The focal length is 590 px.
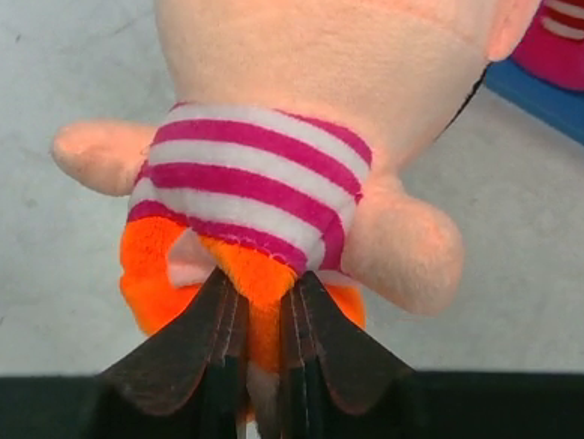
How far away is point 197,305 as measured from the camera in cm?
11.0

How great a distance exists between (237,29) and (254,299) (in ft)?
0.21

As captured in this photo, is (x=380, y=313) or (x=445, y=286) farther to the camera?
(x=380, y=313)

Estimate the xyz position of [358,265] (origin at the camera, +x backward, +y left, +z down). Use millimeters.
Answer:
(-148, -16, 11)

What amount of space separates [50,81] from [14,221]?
109mm

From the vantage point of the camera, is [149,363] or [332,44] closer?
[149,363]

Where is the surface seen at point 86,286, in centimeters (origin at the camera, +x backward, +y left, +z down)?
(-38.8, 13.7, 4.4)

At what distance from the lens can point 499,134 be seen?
419 mm

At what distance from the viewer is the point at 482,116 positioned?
423 mm

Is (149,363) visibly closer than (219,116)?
Yes

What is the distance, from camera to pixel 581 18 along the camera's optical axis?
36.4 centimetres

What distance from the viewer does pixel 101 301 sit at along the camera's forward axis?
0.39 metres

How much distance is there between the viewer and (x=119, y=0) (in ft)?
1.48

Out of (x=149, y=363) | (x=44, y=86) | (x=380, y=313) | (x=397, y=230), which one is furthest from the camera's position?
(x=44, y=86)

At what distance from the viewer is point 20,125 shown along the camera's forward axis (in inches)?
16.54

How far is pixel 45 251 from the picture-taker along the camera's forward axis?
0.40 meters

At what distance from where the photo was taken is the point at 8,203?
0.40 meters

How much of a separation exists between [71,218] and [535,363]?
317 millimetres

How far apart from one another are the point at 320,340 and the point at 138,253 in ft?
0.23

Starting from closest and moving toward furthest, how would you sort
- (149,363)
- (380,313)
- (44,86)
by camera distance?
(149,363) → (380,313) → (44,86)

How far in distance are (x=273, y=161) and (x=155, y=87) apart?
0.32 meters

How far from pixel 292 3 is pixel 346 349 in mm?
84

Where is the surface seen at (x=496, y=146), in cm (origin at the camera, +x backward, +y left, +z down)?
(-41.7, -14.2, -5.1)
